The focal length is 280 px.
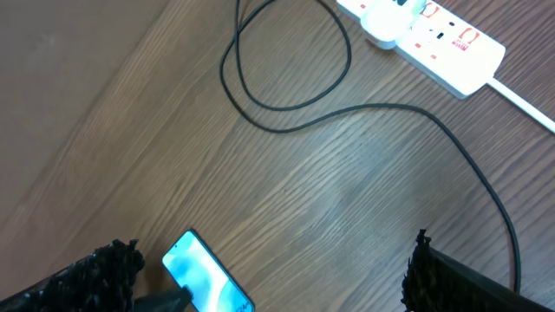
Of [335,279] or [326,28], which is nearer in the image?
[335,279]

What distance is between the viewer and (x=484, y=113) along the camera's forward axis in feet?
1.068

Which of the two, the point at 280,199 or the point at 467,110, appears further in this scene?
the point at 280,199

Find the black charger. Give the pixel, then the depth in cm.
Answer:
(381, 107), 36.3 cm

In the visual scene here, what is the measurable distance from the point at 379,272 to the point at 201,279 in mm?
264

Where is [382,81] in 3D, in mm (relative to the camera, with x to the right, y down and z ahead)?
(141, -97, 367)

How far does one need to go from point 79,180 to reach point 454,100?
655 mm

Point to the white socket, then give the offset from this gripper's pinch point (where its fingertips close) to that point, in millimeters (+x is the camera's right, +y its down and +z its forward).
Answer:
(442, 39), offset (194, -168, 227)

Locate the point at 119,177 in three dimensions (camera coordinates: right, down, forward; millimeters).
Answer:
(-288, 42, 518)

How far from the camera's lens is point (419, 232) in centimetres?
33.7

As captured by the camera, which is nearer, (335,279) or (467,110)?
(467,110)

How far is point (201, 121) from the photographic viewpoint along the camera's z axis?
46.1 centimetres

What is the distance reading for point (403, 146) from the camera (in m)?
0.354

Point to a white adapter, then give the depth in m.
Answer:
(381, 22), 0.322 m

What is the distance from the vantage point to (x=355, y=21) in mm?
383

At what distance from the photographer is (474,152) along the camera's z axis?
32.6 centimetres

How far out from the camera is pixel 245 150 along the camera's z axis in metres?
0.430

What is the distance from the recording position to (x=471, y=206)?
325 mm

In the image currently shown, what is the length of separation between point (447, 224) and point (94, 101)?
0.631 metres

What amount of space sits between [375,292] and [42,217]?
0.663m
